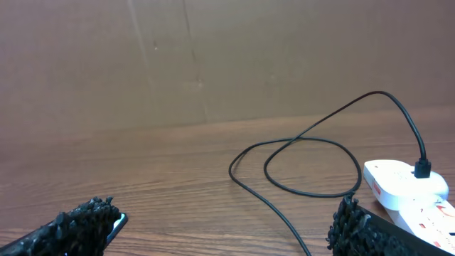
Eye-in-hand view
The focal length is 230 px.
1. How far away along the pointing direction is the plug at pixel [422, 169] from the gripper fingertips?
Around 14.7 centimetres
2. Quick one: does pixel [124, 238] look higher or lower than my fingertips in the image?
Lower
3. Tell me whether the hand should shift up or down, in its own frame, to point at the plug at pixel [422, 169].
Down
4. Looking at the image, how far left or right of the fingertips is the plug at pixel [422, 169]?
Right 22.5 centimetres
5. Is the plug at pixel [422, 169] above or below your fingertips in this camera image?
Above
